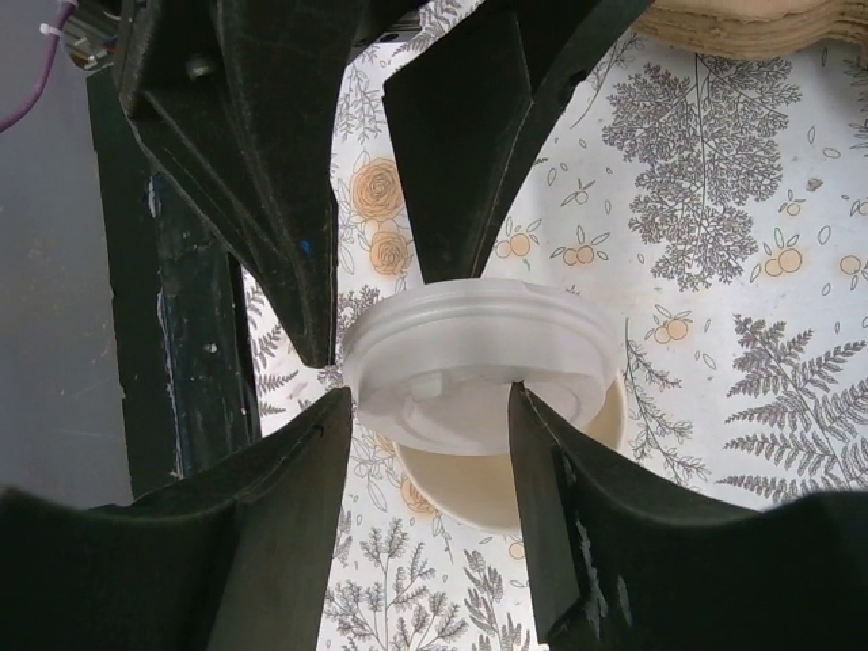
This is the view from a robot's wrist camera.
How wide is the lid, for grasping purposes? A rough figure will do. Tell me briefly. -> Looks like 8 cm.
